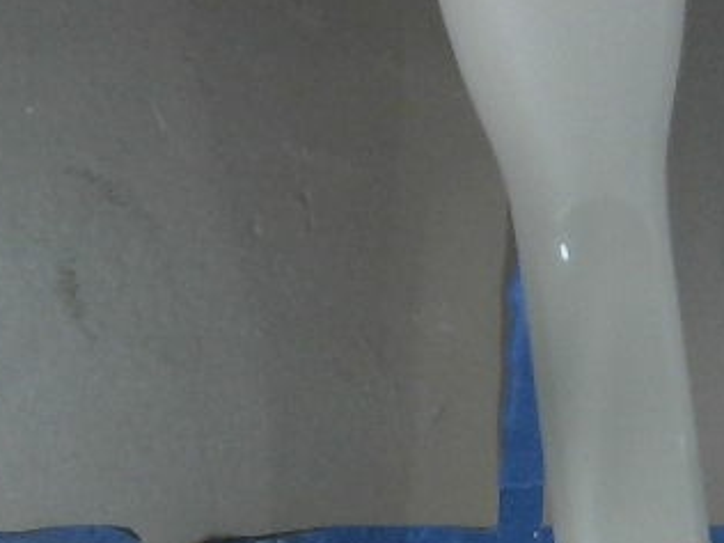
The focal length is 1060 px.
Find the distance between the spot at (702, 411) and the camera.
0.220 meters
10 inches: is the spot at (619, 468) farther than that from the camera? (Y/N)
N
